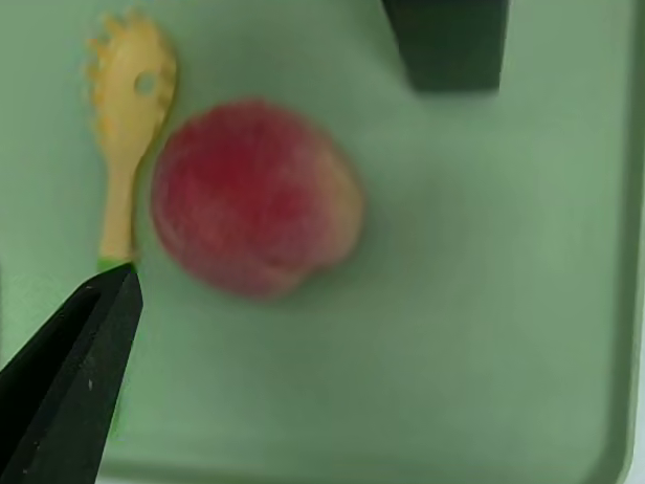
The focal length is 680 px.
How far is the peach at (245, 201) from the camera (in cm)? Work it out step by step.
Real size ≈ 6.9 cm
Opposite edges: (164, 248), (338, 148)
Size in pixels = sqrt((338 - 164)^2 + (248 - 148)^2) = 201 px
Depth = focal length * real size / size in pixels = 680 * 6.9 / 201 = 23.3 cm
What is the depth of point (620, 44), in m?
0.26
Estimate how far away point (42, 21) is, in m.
0.31
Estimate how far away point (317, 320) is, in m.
0.28
